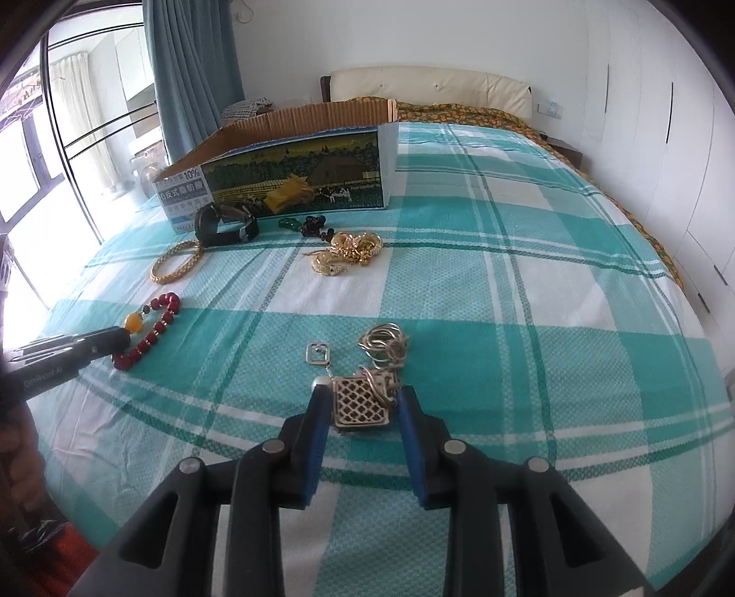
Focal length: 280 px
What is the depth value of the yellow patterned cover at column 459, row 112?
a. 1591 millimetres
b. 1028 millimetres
a

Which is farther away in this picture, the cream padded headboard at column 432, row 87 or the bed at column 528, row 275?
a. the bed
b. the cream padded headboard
b

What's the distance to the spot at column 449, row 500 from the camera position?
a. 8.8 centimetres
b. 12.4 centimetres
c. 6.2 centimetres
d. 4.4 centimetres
c

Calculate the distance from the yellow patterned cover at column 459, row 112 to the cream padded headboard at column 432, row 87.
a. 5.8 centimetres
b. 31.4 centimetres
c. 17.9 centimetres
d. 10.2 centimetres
b

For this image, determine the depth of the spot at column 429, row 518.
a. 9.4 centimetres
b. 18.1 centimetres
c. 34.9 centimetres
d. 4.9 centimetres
a

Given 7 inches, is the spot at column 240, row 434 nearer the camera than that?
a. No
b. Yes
b

